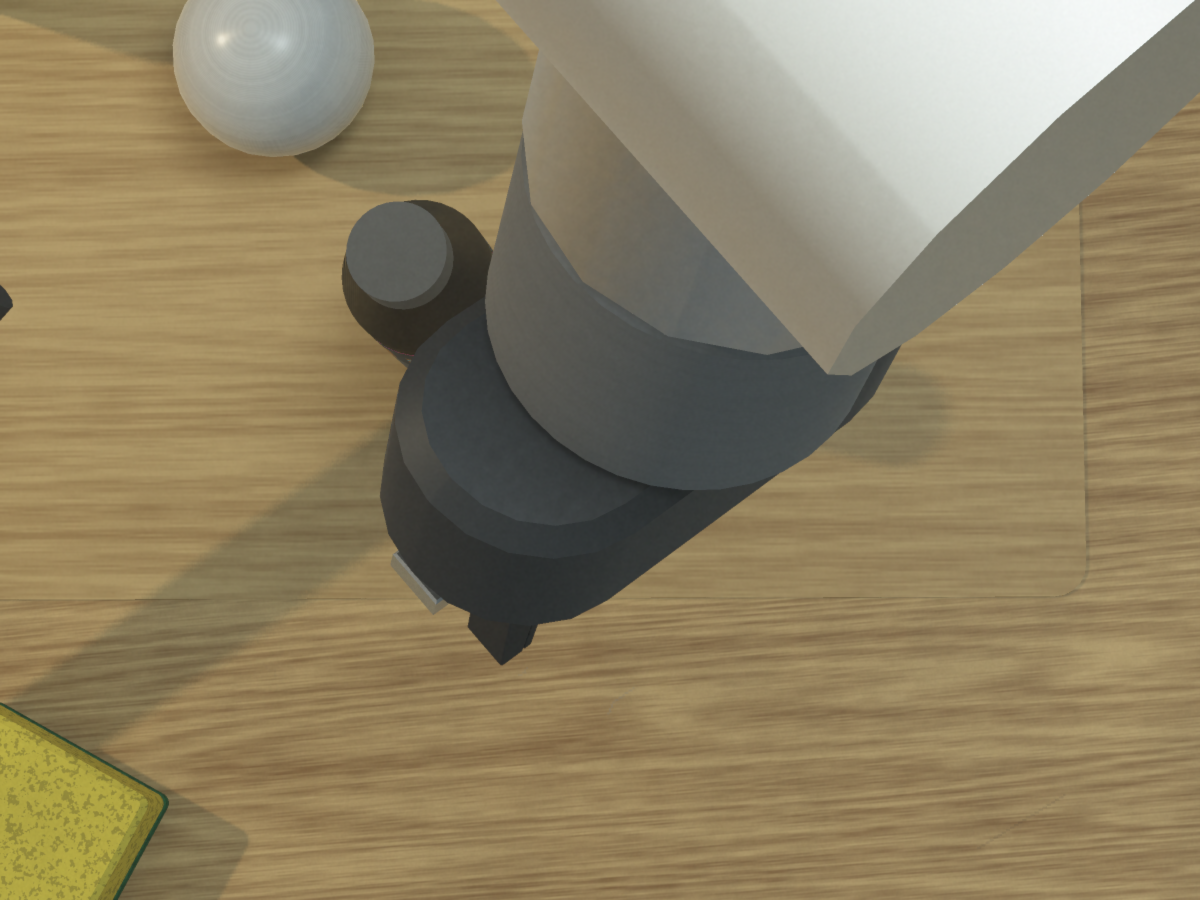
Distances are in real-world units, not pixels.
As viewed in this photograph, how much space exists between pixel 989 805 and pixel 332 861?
0.22 m

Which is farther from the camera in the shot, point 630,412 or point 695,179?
point 630,412

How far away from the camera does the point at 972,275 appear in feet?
1.23

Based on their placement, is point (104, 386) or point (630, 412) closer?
point (630, 412)

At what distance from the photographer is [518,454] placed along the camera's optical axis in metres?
0.45

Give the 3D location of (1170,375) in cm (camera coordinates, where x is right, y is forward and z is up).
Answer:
(18.9, 83.8, 2.5)

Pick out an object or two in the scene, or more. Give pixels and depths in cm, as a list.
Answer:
- bottle (412, 271): 74.4 cm

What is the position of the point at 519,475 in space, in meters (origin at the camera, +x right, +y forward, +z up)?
(-0.014, 0.446, -0.004)

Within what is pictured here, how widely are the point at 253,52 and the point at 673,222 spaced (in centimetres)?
46.1

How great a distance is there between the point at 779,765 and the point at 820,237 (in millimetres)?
527

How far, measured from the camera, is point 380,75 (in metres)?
0.88

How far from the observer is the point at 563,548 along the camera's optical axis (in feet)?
1.46

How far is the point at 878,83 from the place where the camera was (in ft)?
1.03

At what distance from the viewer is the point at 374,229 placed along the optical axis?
0.75 metres

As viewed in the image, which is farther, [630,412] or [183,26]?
[183,26]

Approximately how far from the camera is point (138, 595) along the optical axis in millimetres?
862

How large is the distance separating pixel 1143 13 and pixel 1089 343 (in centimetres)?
54.6

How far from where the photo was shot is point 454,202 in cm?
86.7
